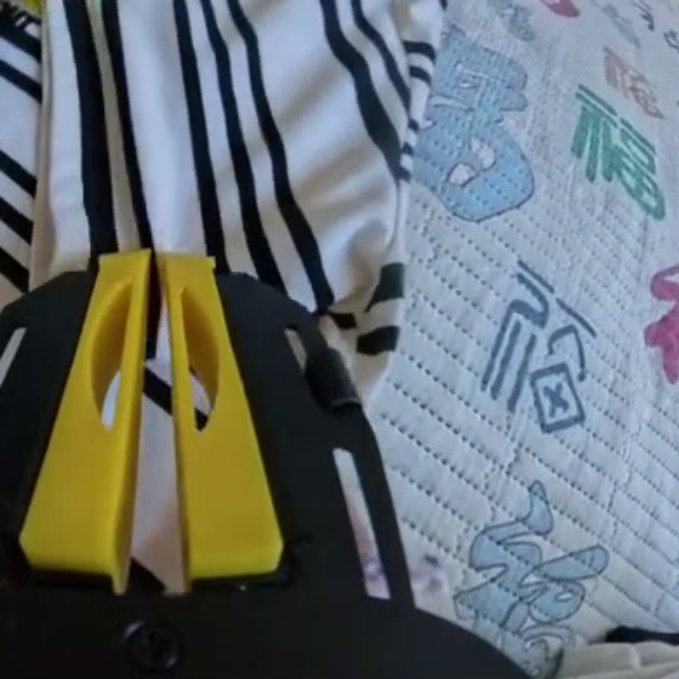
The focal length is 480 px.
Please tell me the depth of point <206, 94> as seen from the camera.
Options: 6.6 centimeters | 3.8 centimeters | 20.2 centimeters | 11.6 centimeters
20.2 centimeters

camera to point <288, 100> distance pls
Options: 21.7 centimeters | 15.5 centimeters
21.7 centimeters

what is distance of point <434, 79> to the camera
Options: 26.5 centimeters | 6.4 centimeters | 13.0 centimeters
26.5 centimeters

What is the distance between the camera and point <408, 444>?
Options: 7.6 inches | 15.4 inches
7.6 inches

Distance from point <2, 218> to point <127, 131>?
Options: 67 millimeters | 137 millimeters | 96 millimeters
67 millimeters

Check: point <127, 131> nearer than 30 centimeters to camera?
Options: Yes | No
Yes

